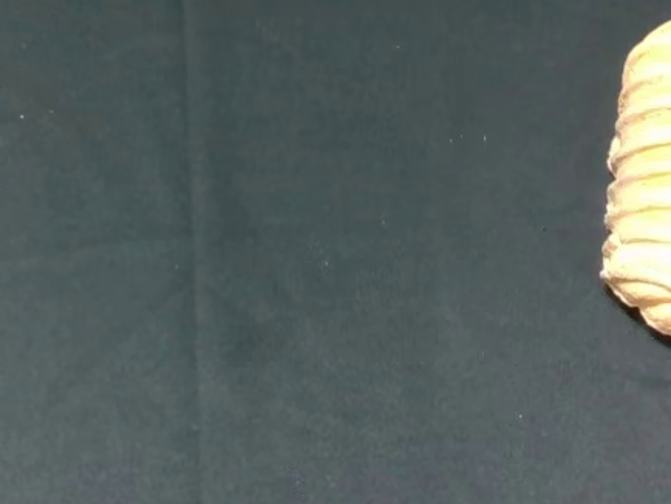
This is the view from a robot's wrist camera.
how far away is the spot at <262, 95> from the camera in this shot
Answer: 43.9 cm.
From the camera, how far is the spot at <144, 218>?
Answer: 40.5 cm.
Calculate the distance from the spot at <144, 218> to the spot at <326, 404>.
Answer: 11.5 cm.
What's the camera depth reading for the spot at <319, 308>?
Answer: 38.6 cm.
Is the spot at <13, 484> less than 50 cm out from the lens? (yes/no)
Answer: Yes.
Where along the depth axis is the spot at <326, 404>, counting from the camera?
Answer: 36.7 cm.
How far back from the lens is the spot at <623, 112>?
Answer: 41.6 cm.
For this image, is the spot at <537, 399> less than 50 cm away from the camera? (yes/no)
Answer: Yes.
